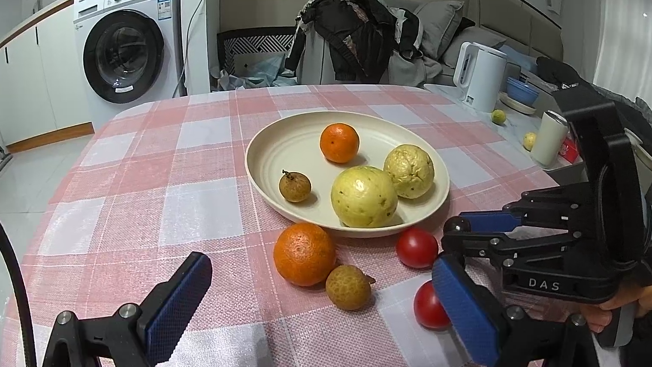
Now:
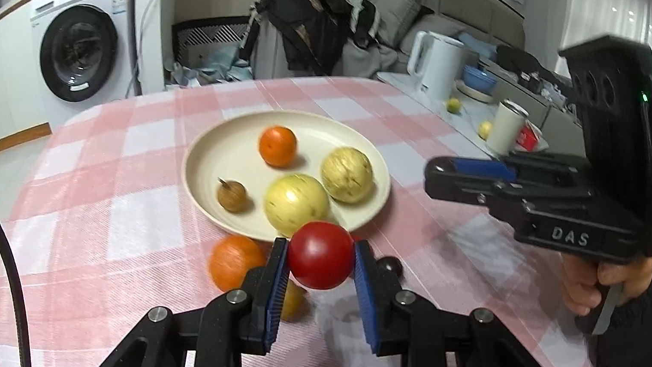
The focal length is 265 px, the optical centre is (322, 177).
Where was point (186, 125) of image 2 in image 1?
[242, 122]
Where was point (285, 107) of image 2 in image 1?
[341, 109]
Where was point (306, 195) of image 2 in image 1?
[377, 185]
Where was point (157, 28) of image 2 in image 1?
[203, 35]
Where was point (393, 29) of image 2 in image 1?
[436, 41]
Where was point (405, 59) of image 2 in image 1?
[450, 71]
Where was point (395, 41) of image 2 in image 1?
[439, 53]
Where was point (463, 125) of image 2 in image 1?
[508, 136]
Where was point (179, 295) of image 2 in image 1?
[237, 283]
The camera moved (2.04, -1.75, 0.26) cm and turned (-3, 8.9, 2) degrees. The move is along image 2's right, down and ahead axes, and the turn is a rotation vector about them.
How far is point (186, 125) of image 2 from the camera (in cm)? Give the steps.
Same point in image 1: (242, 122)
Lens distortion: too large to triangulate
Depth by eye ≈ 32.4 cm
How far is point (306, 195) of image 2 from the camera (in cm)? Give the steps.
Same point in image 1: (377, 185)
Lens distortion: small
With the camera's turn undone = (377, 185) rotated by (3, -8.9, -2) degrees = (335, 170)
Parallax in x = 335 - 306 = 29 px
Pixels from centre = 335 - 322 = 13 px
Depth = (focal length · move right - pixels from centre · move ahead) / parallax = (265 · 2.04 - 13 · 0.26) / 29 = (540.6 - 3.38) / 29 = 537.22 / 29 = 18.5 cm
